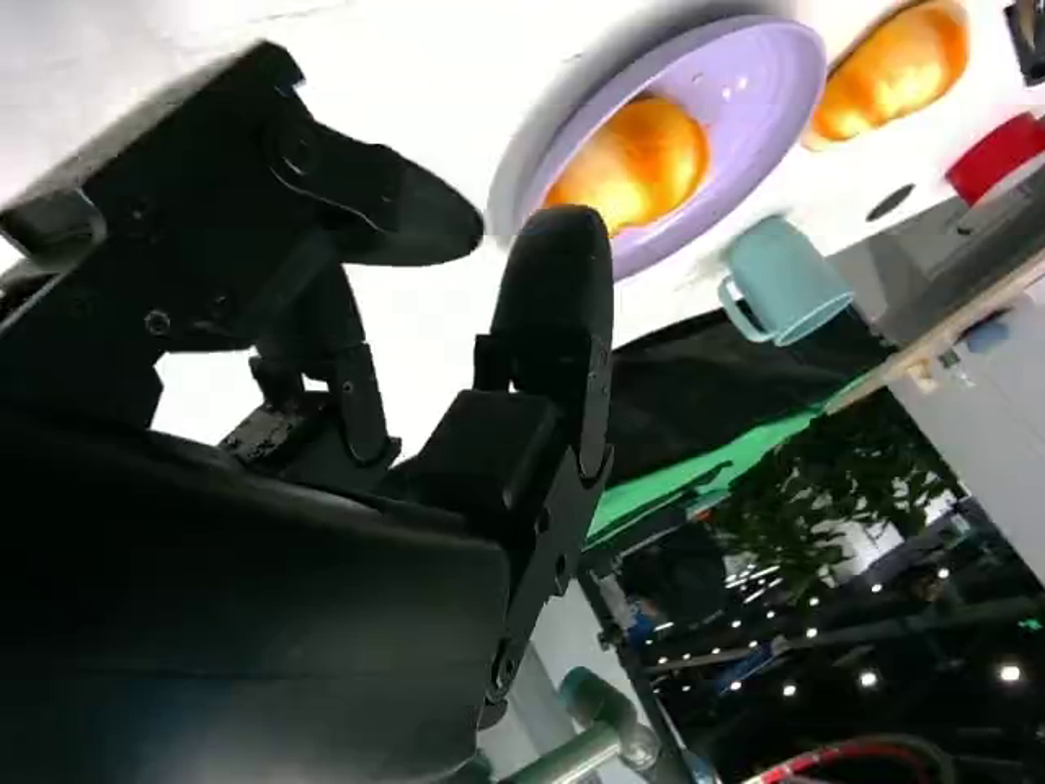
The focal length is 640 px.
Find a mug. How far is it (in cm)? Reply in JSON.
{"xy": [789, 285], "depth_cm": 54.0}
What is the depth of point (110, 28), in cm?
17.6
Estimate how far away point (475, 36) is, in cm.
23.9
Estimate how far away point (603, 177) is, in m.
0.313
